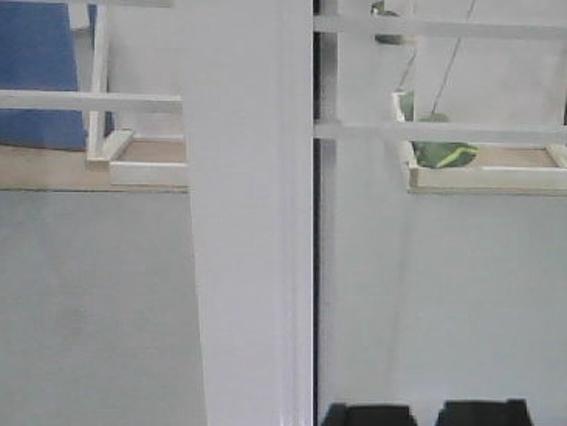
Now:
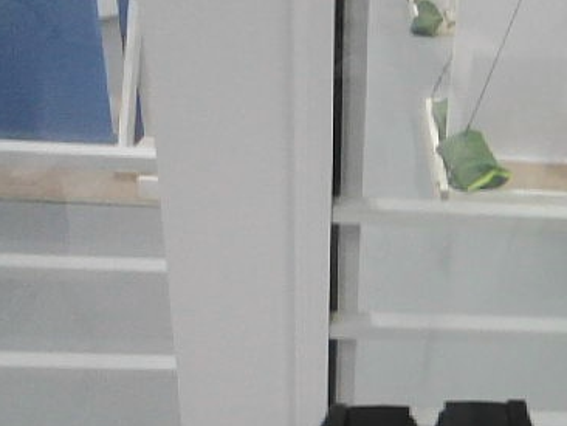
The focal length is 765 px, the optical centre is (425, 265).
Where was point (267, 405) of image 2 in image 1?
[262, 99]
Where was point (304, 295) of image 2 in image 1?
out of view
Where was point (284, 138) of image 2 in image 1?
out of view
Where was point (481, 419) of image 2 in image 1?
on the gripper
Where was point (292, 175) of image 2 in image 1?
out of view
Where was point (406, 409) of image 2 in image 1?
on the gripper
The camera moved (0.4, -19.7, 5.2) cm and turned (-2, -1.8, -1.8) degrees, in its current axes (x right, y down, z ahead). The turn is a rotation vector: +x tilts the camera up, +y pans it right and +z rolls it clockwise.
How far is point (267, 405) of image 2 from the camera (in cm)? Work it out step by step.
Same point in image 1: (262, 99)
Lens distortion: small
Corrected for the turn = (262, 99) rotated by (2, 1.8, 1.8) degrees = (291, 67)
Disparity in y = 67 - 405 = -338 px
Pixels from centre = 67 - 265 = -198 px
Depth = (focal length * move down - pixels from centre * move ahead) / disparity = (765 * (-19.7) - (-198) * 5.2) / (-338) = (-15070.5 - (-1029.6)) / (-338) = -14040.9 / (-338) = 41.5 cm
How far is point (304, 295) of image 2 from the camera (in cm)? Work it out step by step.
Same point in image 1: out of view, so can't triangulate
Estimated depth: about 38.9 cm
